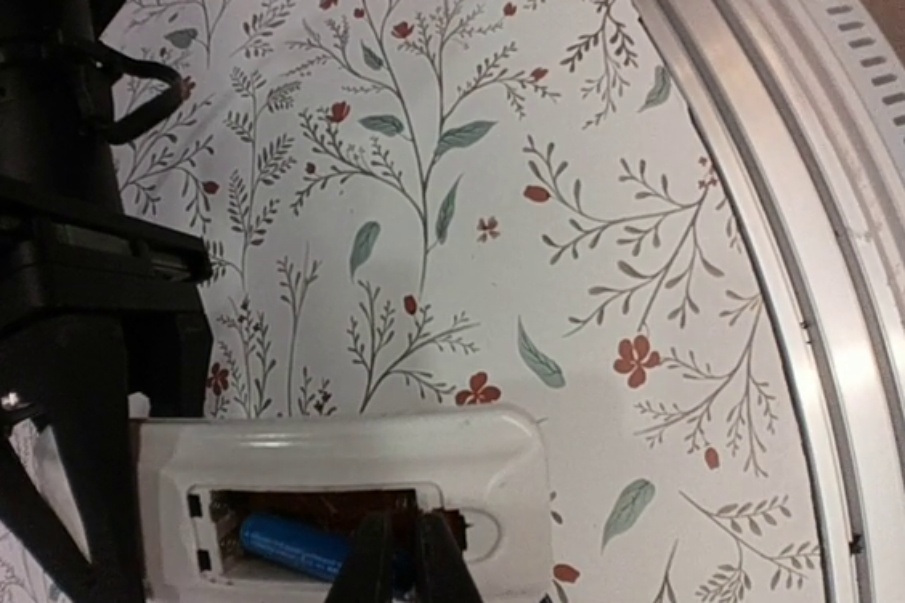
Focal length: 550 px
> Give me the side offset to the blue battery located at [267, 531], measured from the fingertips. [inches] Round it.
1 to the left
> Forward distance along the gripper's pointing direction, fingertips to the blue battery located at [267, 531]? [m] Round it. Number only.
0.01
